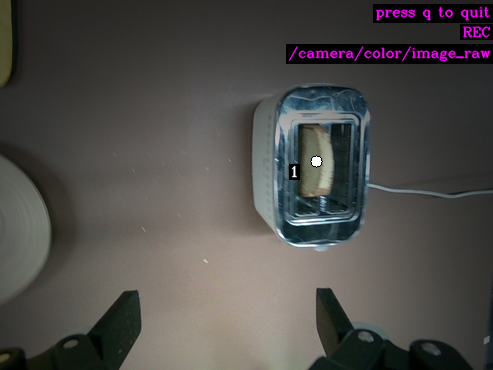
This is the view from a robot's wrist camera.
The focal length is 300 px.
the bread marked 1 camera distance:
42 cm
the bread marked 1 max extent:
10 cm
